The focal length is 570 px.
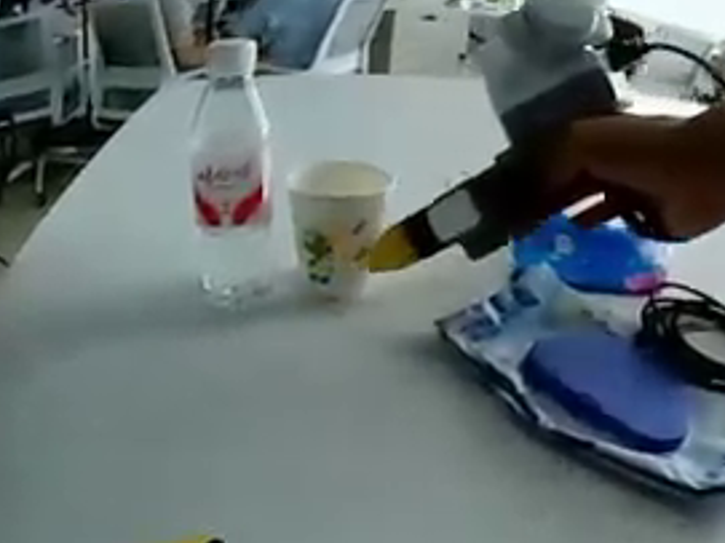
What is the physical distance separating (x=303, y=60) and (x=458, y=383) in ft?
6.615

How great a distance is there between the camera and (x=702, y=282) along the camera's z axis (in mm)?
433

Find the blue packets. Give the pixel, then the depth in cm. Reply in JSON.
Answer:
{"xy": [605, 381], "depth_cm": 30.9}

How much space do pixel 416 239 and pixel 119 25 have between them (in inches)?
84.70

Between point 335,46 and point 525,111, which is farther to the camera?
point 335,46

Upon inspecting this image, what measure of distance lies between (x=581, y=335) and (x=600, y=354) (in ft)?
0.075

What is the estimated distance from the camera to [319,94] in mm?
935

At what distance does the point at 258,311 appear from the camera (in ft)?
1.297

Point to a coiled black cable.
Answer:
[704,338]

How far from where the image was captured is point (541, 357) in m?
0.330

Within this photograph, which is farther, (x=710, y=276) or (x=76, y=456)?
(x=710, y=276)

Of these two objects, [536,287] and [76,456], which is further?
[536,287]

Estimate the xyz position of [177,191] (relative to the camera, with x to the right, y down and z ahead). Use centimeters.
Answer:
(-20.0, -8.4, 57.7)

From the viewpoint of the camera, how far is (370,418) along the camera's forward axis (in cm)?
30.7

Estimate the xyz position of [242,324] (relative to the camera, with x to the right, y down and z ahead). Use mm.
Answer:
(-84, 35, 382)

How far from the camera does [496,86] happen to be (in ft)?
0.941

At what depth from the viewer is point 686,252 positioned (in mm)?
483

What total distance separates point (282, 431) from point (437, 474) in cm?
8.7

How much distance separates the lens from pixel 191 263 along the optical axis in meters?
0.451
